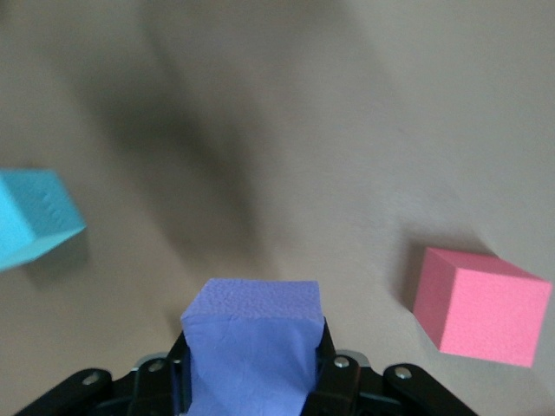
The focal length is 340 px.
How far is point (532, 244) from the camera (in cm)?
26.5
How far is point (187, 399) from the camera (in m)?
0.125
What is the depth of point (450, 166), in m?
0.264
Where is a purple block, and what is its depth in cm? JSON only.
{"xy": [253, 331], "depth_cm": 12.4}
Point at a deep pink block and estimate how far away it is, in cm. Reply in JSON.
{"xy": [480, 307], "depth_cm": 21.7}
